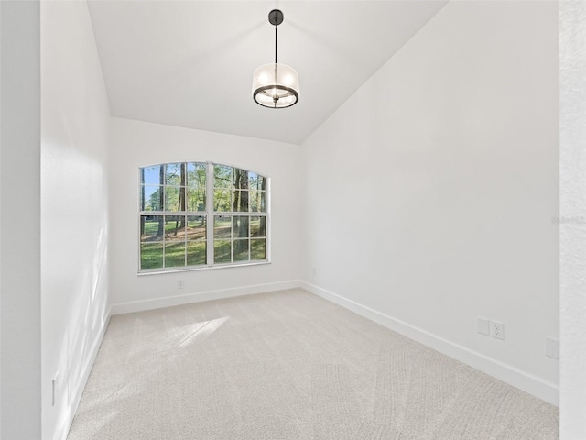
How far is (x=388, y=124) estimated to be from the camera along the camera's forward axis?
3107 mm

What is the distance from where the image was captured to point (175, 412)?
1.79 metres

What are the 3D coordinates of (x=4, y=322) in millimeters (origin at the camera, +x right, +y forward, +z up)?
(-1201, 1188, -424)

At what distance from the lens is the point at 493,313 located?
7.25ft

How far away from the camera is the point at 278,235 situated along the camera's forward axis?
466 cm

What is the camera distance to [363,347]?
2.63 m

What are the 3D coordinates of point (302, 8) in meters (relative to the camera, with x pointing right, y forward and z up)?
(0.08, 2.49, 1.84)

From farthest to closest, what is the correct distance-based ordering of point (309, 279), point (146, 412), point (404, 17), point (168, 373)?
point (309, 279)
point (404, 17)
point (168, 373)
point (146, 412)

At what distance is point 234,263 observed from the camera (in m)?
4.41

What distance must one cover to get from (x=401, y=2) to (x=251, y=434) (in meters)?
3.43

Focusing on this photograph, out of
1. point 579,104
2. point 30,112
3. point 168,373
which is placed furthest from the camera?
point 168,373

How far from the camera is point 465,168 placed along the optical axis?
7.81 ft

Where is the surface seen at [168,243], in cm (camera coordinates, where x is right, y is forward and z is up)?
(-173, 400, -33)

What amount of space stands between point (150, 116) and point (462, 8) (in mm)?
3479

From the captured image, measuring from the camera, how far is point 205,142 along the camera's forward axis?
13.4ft

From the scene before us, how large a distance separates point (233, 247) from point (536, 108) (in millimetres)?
3795

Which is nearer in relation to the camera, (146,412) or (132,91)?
(146,412)

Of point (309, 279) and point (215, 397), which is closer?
point (215, 397)

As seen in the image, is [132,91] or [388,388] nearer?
[388,388]

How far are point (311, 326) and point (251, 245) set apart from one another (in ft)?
6.16

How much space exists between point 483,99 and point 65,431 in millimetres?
3544

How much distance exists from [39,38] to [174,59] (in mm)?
1789

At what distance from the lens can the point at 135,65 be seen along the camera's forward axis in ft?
9.33
